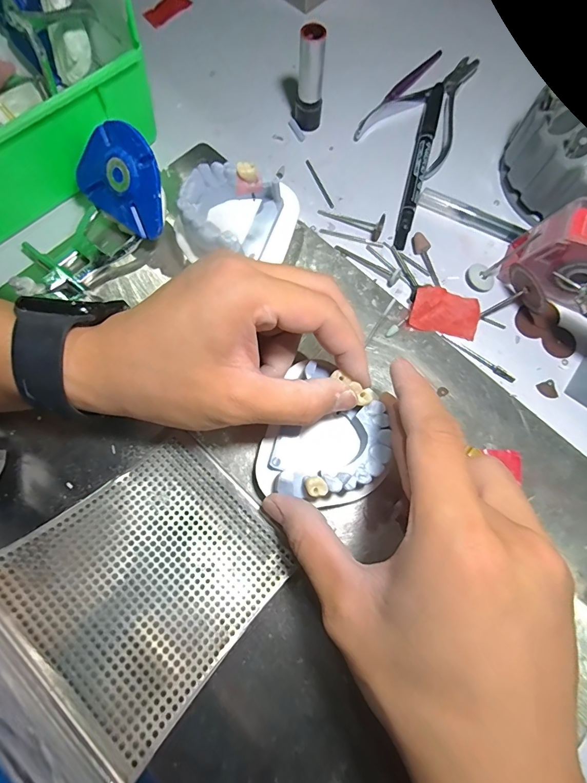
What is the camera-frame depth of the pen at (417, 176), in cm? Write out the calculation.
Opposite edges: (432, 87), (399, 251)
Physical span parallel to the image plane: about 11.8 cm
Span in the image = sqrt((432 - 399)^2 + (251 - 87)^2) = 167 px
Focal length: about 390 px
Distance from the camera = focal length * physical span / span in the image = 390 * 11.8 / 167 = 27.6 cm
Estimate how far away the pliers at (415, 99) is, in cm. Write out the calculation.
Opposite edges: (354, 140), (479, 60)
Physical span parallel to the image plane: about 11.0 cm
Span in the image = sqrt((479 - 354)^2 + (140 - 60)^2) = 148 px
Distance from the camera = focal length * physical span / span in the image = 390 * 11.0 / 148 = 29.0 cm
